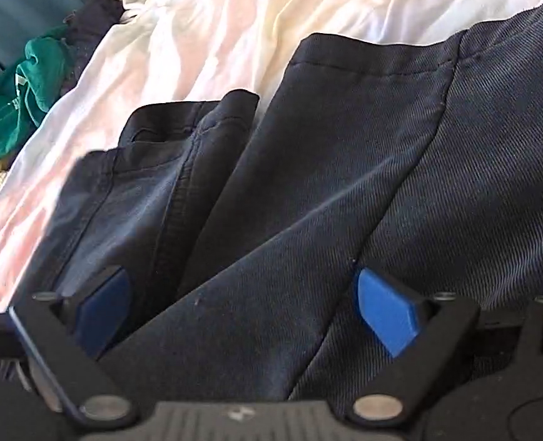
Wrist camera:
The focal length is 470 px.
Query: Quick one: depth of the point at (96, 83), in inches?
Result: 21.9 inches
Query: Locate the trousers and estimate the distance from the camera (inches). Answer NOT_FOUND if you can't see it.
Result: (455, 177), 6.5 inches
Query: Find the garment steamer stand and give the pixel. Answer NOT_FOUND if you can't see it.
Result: NOT_FOUND
